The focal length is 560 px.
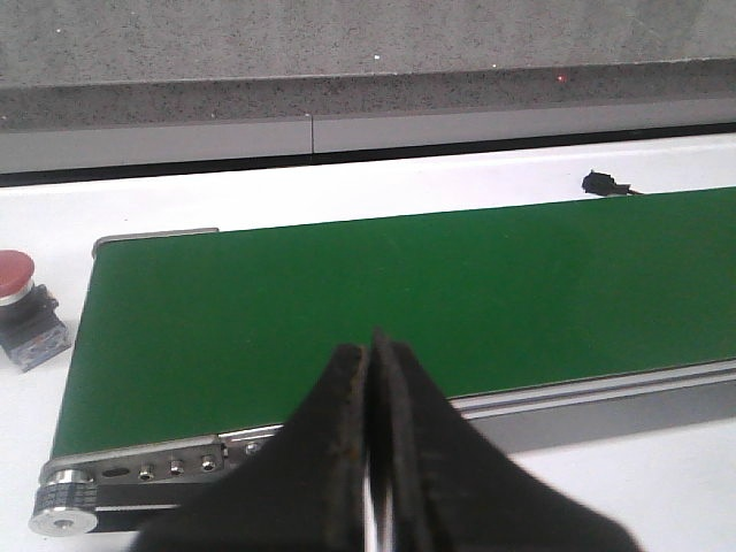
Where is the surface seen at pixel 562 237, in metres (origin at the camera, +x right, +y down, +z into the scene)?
(0.135, -0.009, 0.393)

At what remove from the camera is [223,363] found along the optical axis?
0.31 m

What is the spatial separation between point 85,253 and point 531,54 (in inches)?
17.30

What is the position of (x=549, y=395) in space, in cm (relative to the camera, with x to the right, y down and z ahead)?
(9.8, 7.9, 30.8)

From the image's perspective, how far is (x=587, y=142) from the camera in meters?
0.62

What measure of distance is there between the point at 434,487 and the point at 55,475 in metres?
0.25

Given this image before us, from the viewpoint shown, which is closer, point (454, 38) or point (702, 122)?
point (454, 38)

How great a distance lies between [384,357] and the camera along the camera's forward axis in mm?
111

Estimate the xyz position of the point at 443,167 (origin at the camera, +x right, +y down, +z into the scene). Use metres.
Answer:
(0.075, -0.084, 0.569)

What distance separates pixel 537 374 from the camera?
1.019ft

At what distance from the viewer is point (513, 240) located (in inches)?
15.32

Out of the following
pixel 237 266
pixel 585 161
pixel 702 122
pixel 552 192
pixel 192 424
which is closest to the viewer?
pixel 192 424

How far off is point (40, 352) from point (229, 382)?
0.16 metres

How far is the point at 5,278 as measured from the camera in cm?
33.6

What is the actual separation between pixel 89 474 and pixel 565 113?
523mm

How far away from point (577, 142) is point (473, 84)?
0.521 ft

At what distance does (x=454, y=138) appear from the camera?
22.89 inches

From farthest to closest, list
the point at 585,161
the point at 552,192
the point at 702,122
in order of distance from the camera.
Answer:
the point at 702,122 → the point at 585,161 → the point at 552,192

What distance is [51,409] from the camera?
1.168ft

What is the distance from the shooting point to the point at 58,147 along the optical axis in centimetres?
50.9

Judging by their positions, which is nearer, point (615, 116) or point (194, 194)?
point (194, 194)

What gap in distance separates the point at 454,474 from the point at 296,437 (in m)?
0.02

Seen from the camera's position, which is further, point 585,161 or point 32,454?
point 585,161
